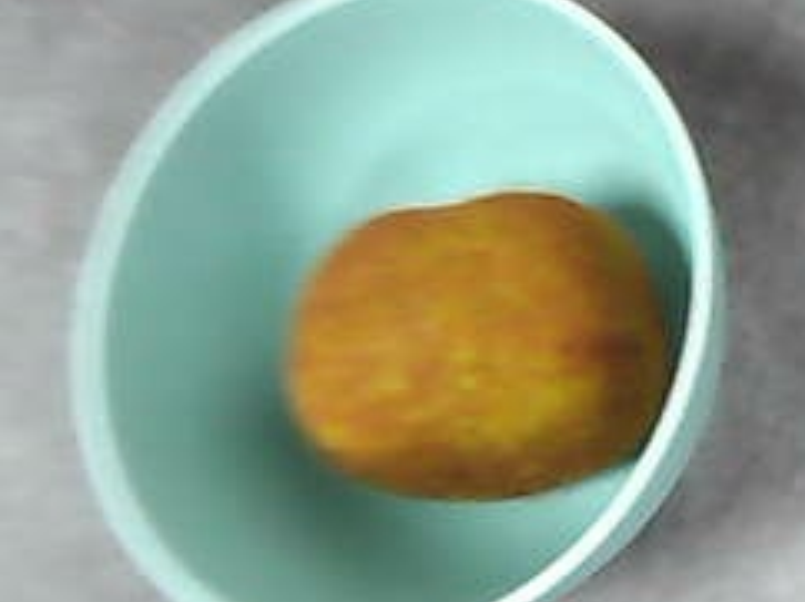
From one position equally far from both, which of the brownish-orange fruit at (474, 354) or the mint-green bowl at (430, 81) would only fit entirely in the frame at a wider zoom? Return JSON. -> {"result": "the mint-green bowl"}
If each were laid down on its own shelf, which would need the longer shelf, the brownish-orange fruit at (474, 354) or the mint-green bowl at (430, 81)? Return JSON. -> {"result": "the mint-green bowl"}
